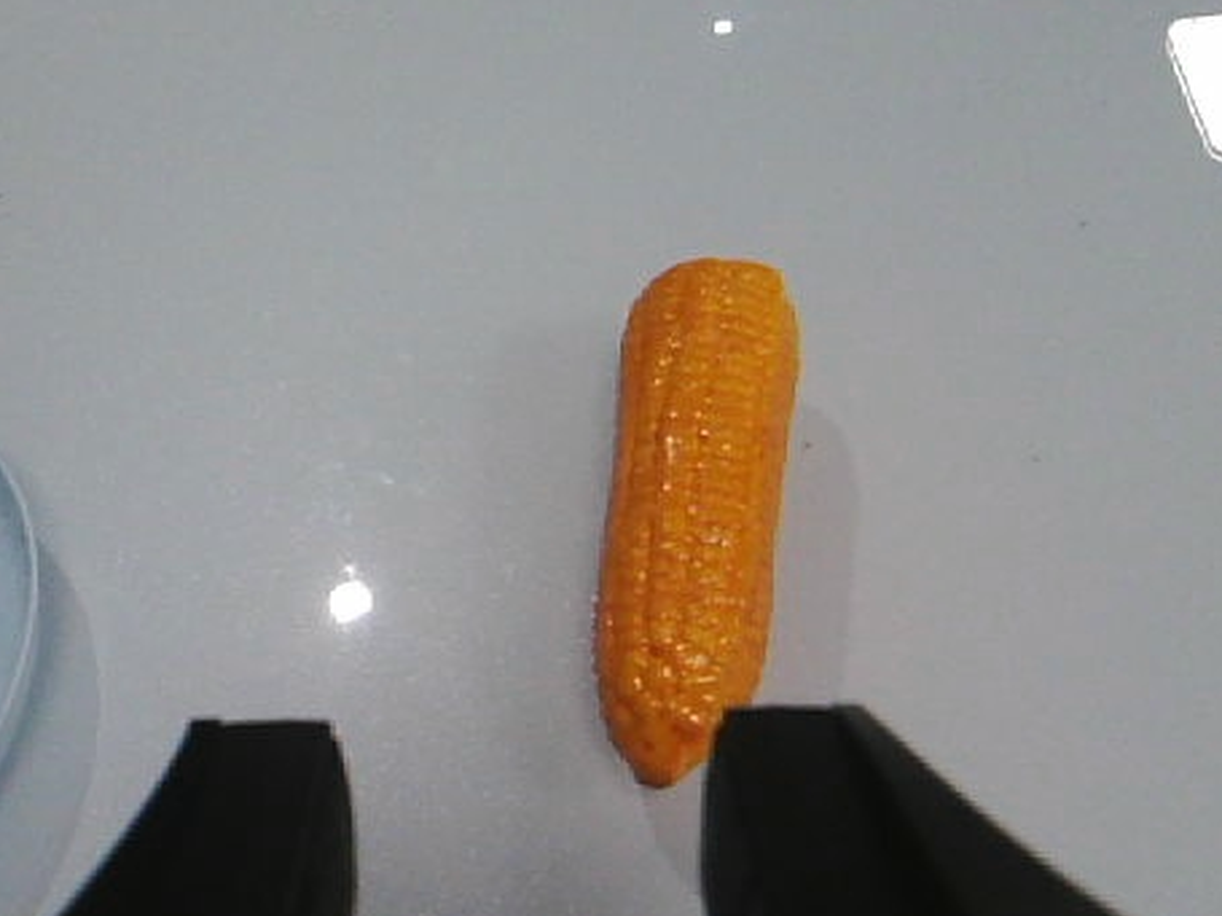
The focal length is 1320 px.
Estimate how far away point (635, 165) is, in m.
0.42
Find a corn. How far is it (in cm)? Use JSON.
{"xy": [710, 337], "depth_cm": 31.6}
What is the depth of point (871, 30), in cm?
44.2
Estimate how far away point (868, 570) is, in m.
0.32
